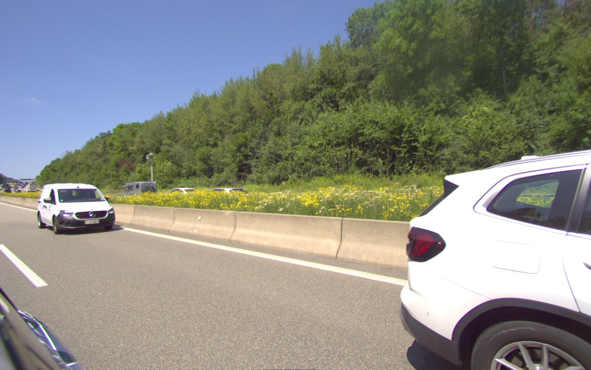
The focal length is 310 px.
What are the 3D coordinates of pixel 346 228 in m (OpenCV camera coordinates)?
(1.13, 0.88, 6.23)

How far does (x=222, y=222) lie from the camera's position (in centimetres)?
903

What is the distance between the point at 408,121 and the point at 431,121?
2330 mm

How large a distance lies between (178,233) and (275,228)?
4.36 m

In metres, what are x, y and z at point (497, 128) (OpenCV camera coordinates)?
(17.18, -4.44, 25.49)

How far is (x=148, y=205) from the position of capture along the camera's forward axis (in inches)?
488

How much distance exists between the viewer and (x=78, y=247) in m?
8.27

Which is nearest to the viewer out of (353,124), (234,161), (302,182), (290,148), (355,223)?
(355,223)

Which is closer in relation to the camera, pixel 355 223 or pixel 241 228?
pixel 355 223

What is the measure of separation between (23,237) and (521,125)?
108 feet

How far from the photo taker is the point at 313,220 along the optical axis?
22.3 feet

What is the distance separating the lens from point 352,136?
35968mm

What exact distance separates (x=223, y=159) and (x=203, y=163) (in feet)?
41.0

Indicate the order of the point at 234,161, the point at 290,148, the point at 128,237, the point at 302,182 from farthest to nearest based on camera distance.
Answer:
the point at 234,161 > the point at 290,148 > the point at 302,182 > the point at 128,237

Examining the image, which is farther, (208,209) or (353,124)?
(353,124)

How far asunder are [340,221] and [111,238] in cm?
772

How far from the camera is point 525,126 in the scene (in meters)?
25.8

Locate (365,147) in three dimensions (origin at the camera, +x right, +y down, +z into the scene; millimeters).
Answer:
(9728, -4593, 39899)

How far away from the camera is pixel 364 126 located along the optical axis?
35967 millimetres

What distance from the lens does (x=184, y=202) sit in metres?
11.6

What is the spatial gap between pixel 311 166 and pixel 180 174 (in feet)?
133

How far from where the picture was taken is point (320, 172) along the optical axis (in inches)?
1548

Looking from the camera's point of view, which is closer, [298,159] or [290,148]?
[298,159]
